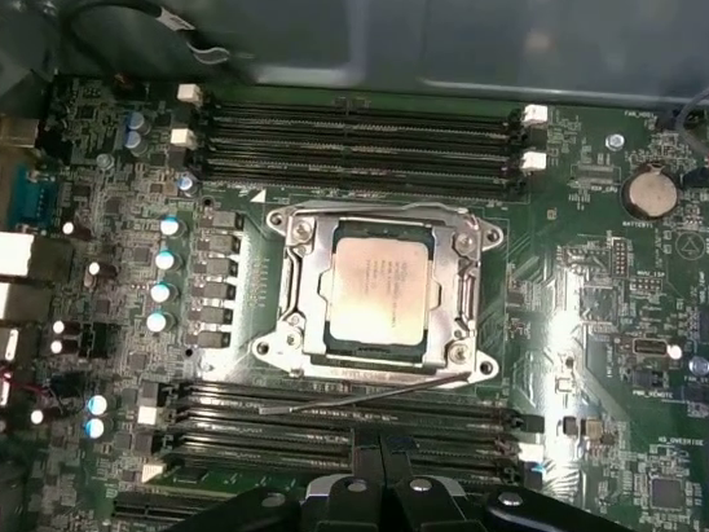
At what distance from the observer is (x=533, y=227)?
225 mm

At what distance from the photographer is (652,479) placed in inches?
8.29

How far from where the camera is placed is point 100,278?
22.6cm

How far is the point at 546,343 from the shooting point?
0.219 m

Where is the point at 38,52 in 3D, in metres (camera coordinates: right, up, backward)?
(-0.121, 0.082, -0.191)

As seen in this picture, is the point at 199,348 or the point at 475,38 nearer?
the point at 475,38

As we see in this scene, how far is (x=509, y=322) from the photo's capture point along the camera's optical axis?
0.220 metres

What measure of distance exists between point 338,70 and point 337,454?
6.49 inches

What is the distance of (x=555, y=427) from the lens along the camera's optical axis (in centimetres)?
21.4

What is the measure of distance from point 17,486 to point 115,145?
0.153m

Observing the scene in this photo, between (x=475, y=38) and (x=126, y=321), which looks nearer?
(x=475, y=38)

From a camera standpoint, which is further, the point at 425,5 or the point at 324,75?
the point at 324,75

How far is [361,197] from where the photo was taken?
0.228 m

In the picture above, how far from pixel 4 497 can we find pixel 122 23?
0.196 m

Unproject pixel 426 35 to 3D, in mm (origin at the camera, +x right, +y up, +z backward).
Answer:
(27, 87, -192)

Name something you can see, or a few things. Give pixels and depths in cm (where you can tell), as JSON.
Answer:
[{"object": "cpu", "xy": [379, 280], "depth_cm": 21.6}, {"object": "thin wire lever", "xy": [364, 394]}]

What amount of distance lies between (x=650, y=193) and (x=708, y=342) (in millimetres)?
67

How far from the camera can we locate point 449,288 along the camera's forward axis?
216 millimetres
